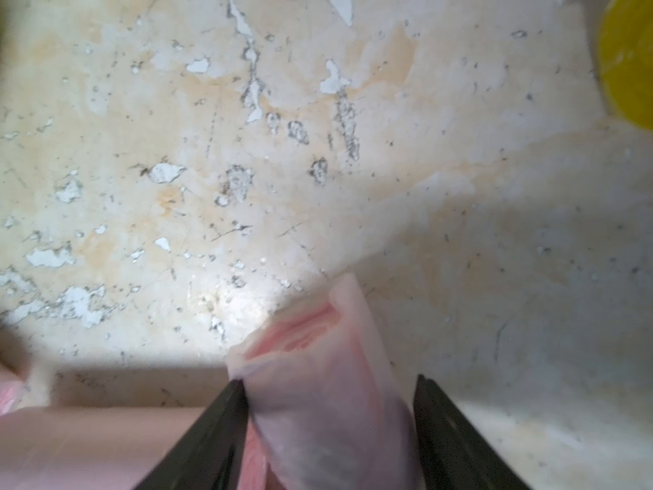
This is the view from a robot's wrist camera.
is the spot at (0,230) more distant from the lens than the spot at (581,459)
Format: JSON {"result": true}
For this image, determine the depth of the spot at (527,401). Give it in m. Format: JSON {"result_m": 0.115}
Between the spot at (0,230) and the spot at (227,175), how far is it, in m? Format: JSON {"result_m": 0.131}
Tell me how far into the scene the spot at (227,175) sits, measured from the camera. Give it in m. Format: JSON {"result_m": 0.120}
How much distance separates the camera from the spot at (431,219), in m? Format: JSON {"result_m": 0.110}
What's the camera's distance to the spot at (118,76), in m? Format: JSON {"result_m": 0.121}
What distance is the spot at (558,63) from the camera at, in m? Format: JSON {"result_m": 0.096}
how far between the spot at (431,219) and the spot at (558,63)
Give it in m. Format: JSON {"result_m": 0.066}
